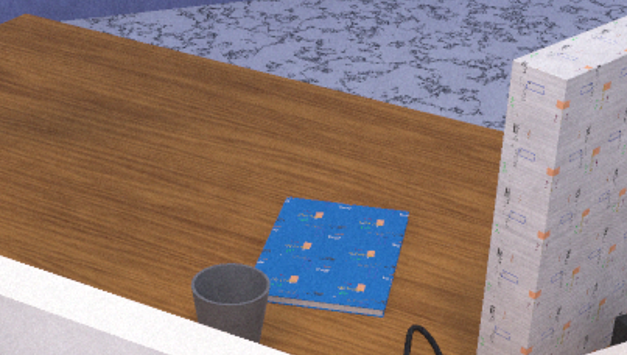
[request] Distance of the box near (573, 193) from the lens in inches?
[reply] 40.5 inches
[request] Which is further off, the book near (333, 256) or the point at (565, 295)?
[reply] The book near (333, 256)
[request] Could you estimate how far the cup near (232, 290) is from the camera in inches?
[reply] 46.4 inches
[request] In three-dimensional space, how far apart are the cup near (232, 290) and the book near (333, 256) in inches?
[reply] 7.2 inches
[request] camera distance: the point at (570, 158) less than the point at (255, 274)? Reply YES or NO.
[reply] YES
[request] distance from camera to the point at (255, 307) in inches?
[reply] 44.1 inches
